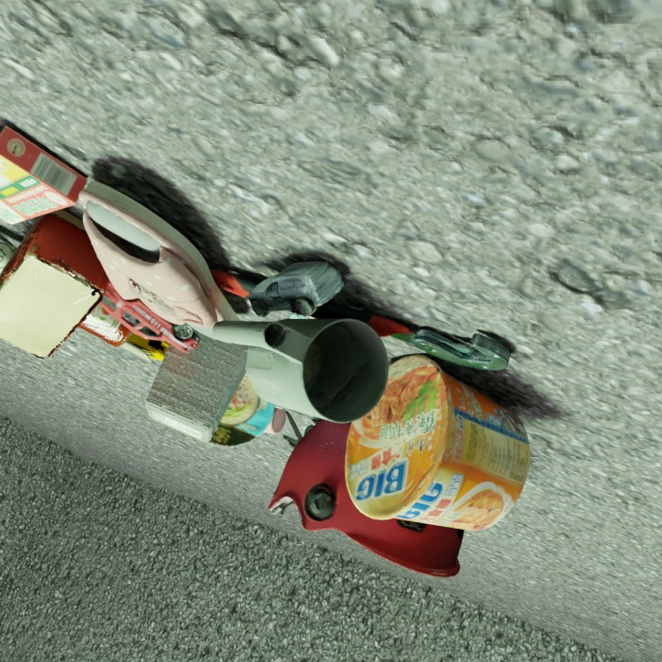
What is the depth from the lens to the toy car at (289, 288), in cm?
67.3
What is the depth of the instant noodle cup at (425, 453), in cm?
77.1
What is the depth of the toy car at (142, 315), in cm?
88.2
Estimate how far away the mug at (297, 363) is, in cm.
70.3
